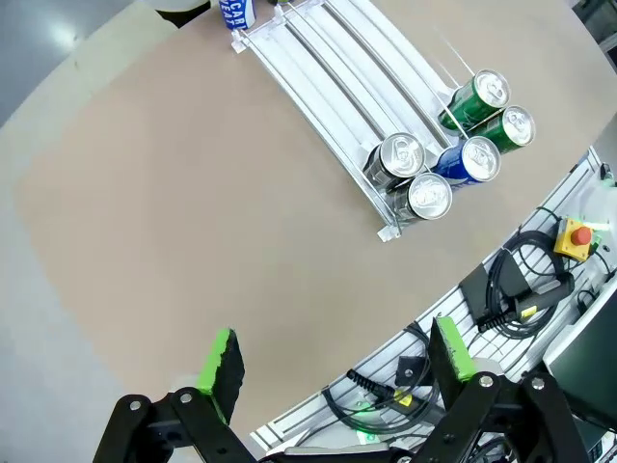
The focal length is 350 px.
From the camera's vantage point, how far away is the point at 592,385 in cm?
43.8

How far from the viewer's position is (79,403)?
1.130 meters

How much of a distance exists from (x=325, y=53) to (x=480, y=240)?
394mm

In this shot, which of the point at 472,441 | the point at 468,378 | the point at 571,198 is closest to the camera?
the point at 472,441

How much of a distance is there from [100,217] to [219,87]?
28.3 cm

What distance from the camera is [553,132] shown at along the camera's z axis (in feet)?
1.754

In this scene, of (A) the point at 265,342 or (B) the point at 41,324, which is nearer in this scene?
(A) the point at 265,342

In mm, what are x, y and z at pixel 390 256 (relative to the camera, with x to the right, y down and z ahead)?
(124, 30, 510)

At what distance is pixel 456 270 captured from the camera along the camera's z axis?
51.3cm

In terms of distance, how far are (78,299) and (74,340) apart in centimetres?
90.8

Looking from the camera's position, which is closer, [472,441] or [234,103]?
[472,441]

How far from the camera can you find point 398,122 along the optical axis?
51.5cm

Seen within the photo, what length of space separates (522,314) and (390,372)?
23.6 cm

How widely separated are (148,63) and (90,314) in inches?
17.22

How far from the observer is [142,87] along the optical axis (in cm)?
50.9

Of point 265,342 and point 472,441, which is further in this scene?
point 265,342

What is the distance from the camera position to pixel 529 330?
51.7 centimetres

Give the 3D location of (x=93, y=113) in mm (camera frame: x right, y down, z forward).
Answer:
(-375, -214, 504)

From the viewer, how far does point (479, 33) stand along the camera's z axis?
541 mm

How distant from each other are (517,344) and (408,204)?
0.358 metres

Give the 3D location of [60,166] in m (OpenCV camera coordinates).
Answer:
(-0.434, -0.122, 0.497)

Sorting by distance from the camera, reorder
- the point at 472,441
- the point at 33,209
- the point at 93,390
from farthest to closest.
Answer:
the point at 93,390 → the point at 33,209 → the point at 472,441

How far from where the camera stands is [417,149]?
39.4 cm
